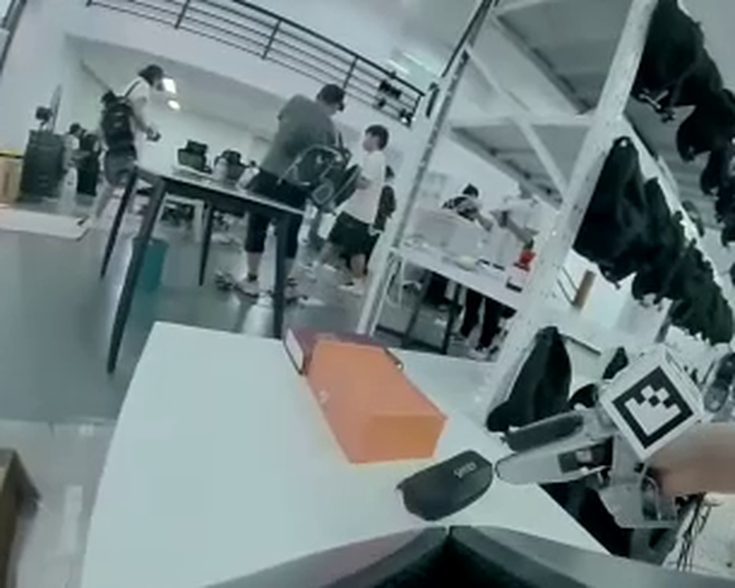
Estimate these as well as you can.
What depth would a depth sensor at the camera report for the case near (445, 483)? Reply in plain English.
39.2 centimeters, roughly.
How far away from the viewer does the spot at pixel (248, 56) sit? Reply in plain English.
Depth: 477.9 centimeters.
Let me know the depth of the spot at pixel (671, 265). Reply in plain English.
It's roughly 78.0 centimeters from the lens.
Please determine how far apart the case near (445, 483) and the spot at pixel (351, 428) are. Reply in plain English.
Close to 15.2 centimeters.
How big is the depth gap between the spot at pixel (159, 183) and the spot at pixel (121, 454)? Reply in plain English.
The gap is 90.1 centimeters.
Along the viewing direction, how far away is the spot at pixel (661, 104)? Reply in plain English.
The camera is 66.5 centimeters from the spot at pixel (661, 104).
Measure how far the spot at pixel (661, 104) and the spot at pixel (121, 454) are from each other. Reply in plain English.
That's roughly 119.6 centimeters.
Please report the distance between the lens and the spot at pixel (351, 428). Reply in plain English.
48.1 centimeters.
